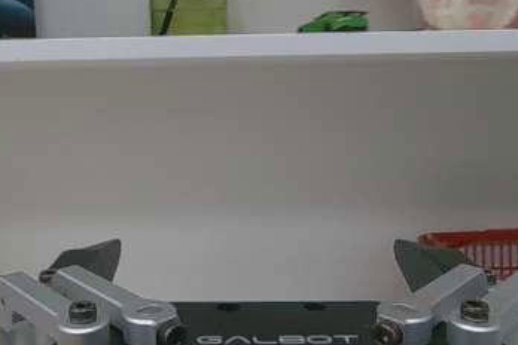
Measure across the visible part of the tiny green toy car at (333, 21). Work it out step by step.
Actual span ≈ 5.1 cm
Endpoints: (310, 21), (366, 21)
Span in pixels = 366 − 310 = 56 px
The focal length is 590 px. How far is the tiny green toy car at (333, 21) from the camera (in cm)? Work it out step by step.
Distance = focal length × actual span / span in pixels = 590 × 5.1 / 56 = 53.7 cm
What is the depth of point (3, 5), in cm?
64.7
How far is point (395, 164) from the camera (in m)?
0.72
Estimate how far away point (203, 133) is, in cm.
71.6
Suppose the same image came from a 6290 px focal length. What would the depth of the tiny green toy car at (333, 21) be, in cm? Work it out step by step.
Distance = focal length × actual span / span in pixels = 6290 × 5.1 / 56 = 572.8 cm
